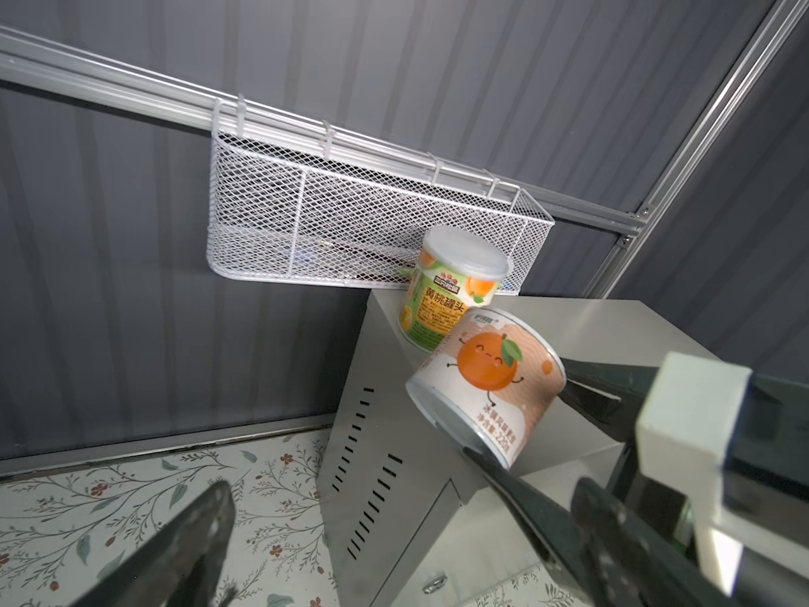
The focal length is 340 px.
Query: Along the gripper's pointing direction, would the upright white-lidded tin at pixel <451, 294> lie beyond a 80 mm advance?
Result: yes
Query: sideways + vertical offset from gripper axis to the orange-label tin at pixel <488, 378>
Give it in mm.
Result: In gripper coordinates, pointing the fingers straight at the orange-label tin at pixel <488, 378> calls for a shift of 48 mm to the right and 26 mm down.
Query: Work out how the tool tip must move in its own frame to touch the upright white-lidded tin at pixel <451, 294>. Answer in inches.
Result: Using the gripper's own axes, the move from the fingertips to the upright white-lidded tin at pixel <451, 294> is 1.7 in to the right, 1.1 in down and 7.3 in forward.
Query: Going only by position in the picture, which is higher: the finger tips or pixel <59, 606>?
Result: In the picture, the finger tips appear higher than pixel <59, 606>.
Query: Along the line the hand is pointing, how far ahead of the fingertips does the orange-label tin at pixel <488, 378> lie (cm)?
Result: Estimated 8.2 cm.
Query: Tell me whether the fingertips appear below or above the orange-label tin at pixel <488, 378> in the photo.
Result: In the photo, the fingertips are below the orange-label tin at pixel <488, 378>.
